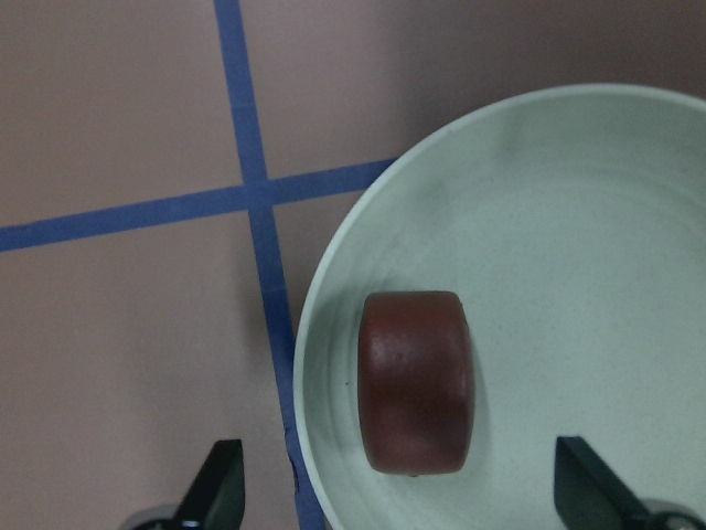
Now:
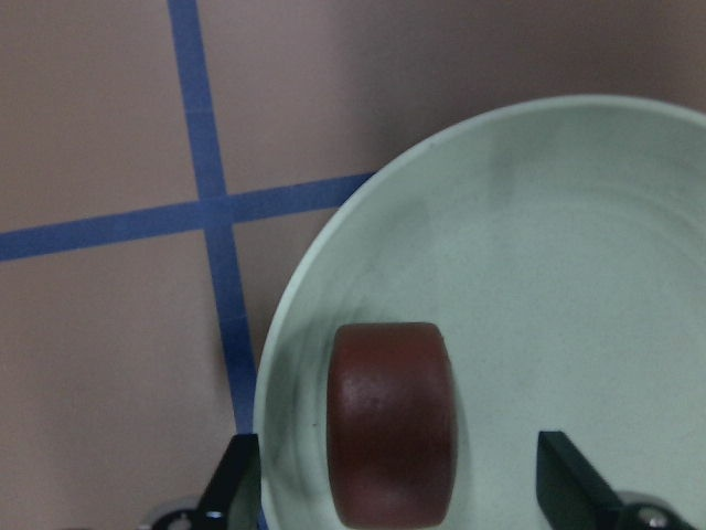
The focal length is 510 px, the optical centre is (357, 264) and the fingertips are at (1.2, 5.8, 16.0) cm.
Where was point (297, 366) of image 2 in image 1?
[331, 330]
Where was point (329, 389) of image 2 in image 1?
[359, 351]
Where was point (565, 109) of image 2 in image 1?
[572, 98]
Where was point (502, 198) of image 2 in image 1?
[516, 179]
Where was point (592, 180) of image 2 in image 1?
[601, 162]
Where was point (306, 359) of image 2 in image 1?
[339, 324]
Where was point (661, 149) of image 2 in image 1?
[664, 133]
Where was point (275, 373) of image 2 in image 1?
[311, 337]
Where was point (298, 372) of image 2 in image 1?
[332, 336]
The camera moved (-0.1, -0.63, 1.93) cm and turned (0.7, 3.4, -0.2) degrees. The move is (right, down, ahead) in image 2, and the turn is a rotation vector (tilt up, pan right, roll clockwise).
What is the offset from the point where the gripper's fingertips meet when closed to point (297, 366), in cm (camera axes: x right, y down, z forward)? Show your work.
In image 1: (331, 330)
Lens distortion: small
Without the rotation = (331, 330) rotated by (-0.7, -3.4, 0.2) degrees = (300, 337)
Shift in y = 337 - 366 = -29 px
Pixels from centre = 337 - 264 = 73 px
Depth = (focal length * move down - pixels from centre * move ahead) / shift = (510 * (-0.63) - 73 * 1.93) / (-29) = (-321.3 - 140.89) / (-29) = -462.19 / (-29) = 15.9 cm
Right of the camera = (x - centre x) * depth / focal length = (297 - 357) * 15.9 / 510 = -1.9 cm
Down from the camera = (y - centre y) * depth / focal length = (366 - 264) * 15.9 / 510 = 3.2 cm
From the fingertips = (right, down, depth) - fingertips = (-1.9, 3.2, 15.9) - (1.2, 5.8, 16.0) = (-3.1, -2.6, -0.1) cm
Would closing now pinch that exact spot? no
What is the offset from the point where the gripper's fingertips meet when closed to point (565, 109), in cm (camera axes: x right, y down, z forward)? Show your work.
In image 1: (572, 98)
Lens distortion: small
Without the rotation = (572, 98) rotated by (-0.7, -3.4, 0.2) degrees = (537, 109)
Shift in x = 537 - 565 = -28 px
Pixels from centre = 537 - 357 = 180 px
Depth = (focal length * move right - pixels from centre * move ahead) / shift = (510 * (-0.1) - 180 * 1.93) / (-28) = (-51 - 347.4) / (-28) = -398.4 / (-28) = 14.2 cm
Right of the camera = (x - centre x) * depth / focal length = (565 - 357) * 14.2 / 510 = 5.8 cm
Down from the camera = (y - centre y) * depth / focal length = (109 - 264) * 14.2 / 510 = -4.3 cm
From the fingertips = (right, down, depth) - fingertips = (5.8, -4.3, 14.2) - (1.2, 5.8, 16.0) = (4.6, -10.1, -1.8) cm
Would closing now pinch that exact spot? no
